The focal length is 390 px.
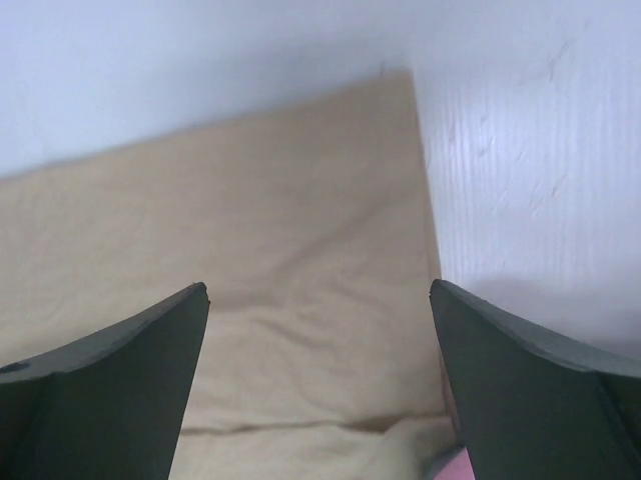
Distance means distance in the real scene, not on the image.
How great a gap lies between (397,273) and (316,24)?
156 mm

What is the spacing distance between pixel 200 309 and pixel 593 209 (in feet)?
0.752

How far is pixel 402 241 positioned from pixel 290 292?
84mm

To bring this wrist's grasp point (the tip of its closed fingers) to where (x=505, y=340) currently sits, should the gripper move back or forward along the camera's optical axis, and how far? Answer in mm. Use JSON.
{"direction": "back", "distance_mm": 60}

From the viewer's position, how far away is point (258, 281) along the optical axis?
0.273 m

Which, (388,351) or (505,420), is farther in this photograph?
(388,351)

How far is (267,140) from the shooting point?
242mm

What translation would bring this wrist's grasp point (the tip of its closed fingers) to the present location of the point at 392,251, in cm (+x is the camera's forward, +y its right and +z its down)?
(10.2, 4.7, -1.3)

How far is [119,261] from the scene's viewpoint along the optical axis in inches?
11.40

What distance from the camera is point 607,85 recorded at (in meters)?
0.207

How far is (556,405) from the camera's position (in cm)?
7.1

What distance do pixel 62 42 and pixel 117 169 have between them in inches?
3.21

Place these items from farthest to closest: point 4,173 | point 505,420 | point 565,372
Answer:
point 4,173 → point 505,420 → point 565,372

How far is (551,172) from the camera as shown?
0.737ft

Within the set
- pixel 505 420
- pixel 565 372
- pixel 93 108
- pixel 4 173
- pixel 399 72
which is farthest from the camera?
pixel 4 173

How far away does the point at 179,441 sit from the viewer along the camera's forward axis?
345mm

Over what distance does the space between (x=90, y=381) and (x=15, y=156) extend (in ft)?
0.921

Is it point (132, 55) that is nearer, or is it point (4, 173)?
point (132, 55)

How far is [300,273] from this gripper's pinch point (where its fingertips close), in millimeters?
117

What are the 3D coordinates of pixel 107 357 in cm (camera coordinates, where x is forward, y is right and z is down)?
(8.1, -4.4, 2.4)

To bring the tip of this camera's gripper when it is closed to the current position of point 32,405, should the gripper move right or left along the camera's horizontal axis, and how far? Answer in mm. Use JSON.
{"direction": "left", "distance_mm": 43}

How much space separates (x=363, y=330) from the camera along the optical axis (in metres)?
0.276

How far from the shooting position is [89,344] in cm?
8.8

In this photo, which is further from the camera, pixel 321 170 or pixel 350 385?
pixel 350 385

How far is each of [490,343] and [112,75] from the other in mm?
261

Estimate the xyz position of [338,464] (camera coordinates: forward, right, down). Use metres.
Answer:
(0.327, 0.014, 0.186)

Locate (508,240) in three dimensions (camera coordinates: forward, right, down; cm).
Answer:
(24.2, 11.7, -0.3)
